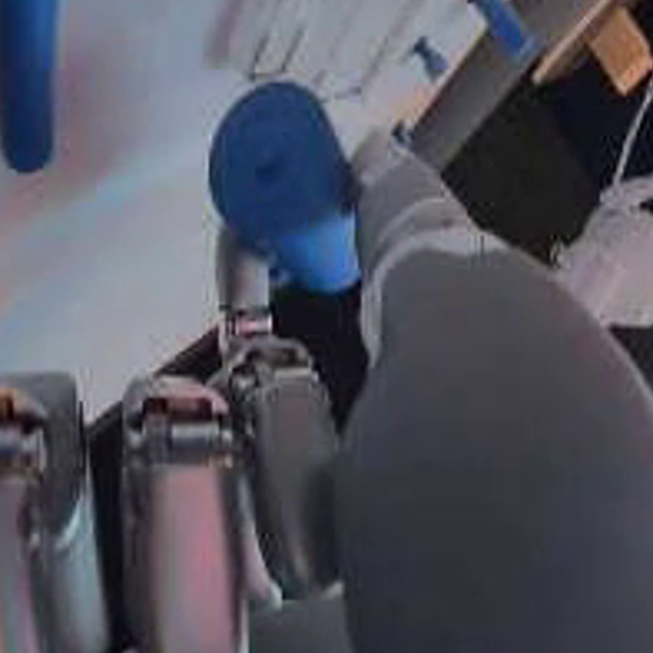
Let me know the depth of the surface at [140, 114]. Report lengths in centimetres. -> 13.9 centimetres.
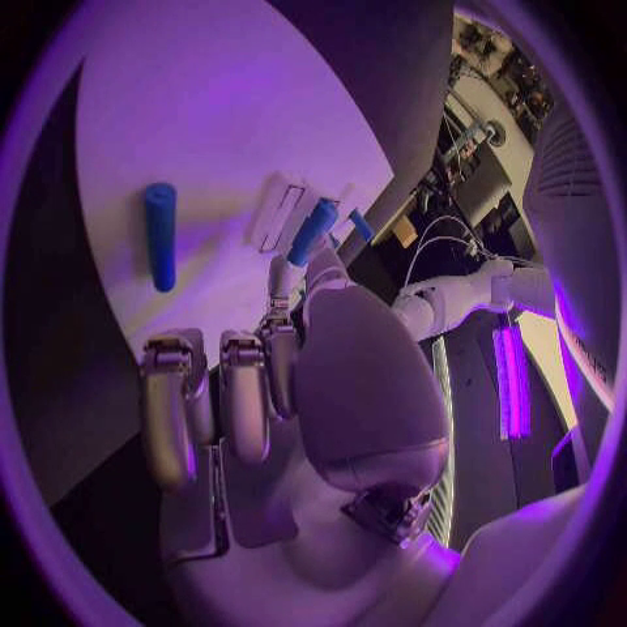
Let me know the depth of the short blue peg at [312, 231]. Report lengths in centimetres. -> 15.0 centimetres.
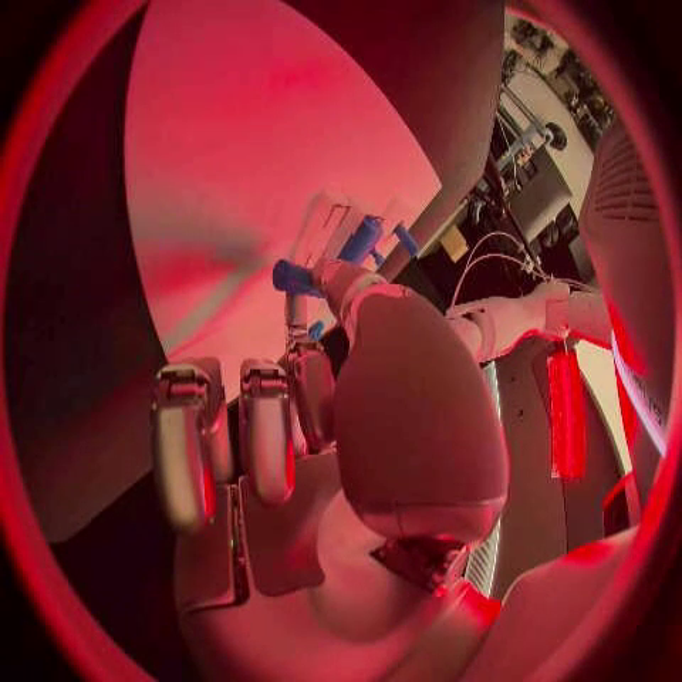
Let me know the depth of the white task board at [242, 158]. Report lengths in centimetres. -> 6.4 centimetres.
